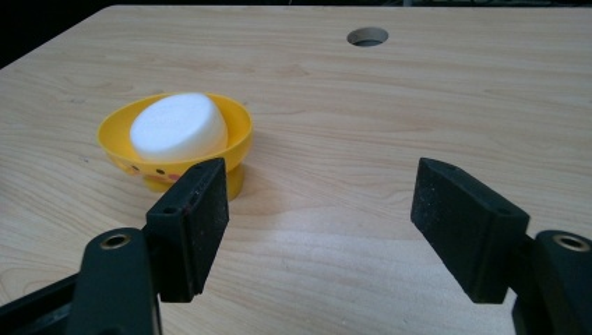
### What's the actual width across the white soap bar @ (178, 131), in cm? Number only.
6.2

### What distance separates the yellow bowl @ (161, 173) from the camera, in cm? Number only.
20.4

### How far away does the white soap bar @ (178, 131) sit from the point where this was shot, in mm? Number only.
202

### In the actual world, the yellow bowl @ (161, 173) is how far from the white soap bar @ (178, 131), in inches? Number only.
1.2

